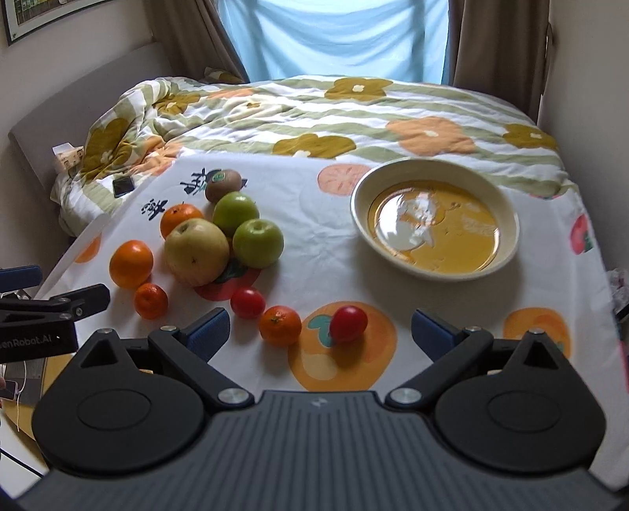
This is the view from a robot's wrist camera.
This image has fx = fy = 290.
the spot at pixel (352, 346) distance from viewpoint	24.2 cm
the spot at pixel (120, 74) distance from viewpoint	108.6 cm
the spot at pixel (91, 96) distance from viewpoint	95.6 cm
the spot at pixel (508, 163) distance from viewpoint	69.5 cm
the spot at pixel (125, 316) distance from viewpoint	28.0 cm
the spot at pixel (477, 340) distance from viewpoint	7.9 cm
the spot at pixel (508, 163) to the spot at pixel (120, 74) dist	176.5 cm
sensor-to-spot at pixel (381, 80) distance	113.0 cm
